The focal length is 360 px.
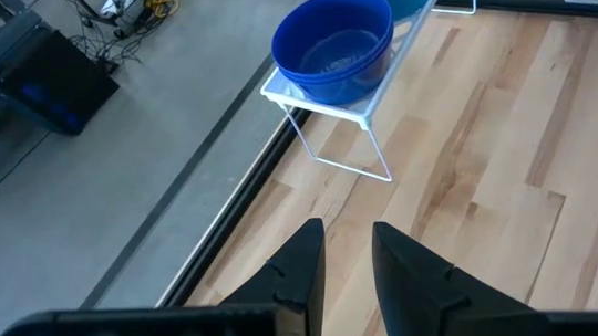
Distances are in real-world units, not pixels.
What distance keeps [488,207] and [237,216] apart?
33.0 centimetres

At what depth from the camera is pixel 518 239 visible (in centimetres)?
36.9

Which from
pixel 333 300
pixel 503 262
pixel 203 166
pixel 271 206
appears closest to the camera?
pixel 503 262

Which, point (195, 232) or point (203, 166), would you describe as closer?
point (195, 232)

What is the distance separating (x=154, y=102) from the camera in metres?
2.305

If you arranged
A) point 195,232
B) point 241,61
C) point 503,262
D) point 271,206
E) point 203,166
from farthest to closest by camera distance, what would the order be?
point 241,61
point 203,166
point 195,232
point 271,206
point 503,262

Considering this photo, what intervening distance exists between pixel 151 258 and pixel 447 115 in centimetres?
154.2

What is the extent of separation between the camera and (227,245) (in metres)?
0.507

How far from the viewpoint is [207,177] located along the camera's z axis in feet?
5.854

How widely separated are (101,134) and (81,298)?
3.522ft

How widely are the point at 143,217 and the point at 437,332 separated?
1.934 meters

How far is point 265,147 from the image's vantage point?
55.9cm

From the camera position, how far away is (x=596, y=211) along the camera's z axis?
1.160 ft

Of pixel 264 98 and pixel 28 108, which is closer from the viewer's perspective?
pixel 264 98

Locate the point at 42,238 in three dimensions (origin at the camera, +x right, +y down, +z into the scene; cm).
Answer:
(-140.5, 38.7, 202.3)

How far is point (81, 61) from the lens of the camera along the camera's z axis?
234.4 cm

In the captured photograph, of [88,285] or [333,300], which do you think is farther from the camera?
[88,285]

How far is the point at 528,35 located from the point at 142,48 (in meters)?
2.776

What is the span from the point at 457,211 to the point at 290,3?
2.215 m

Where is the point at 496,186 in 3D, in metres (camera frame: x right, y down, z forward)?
(0.232, 0.022, 0.407)

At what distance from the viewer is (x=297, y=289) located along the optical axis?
6.6cm

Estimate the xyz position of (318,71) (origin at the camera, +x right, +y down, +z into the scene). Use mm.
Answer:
(21, -103, 385)

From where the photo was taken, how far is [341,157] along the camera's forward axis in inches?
20.14
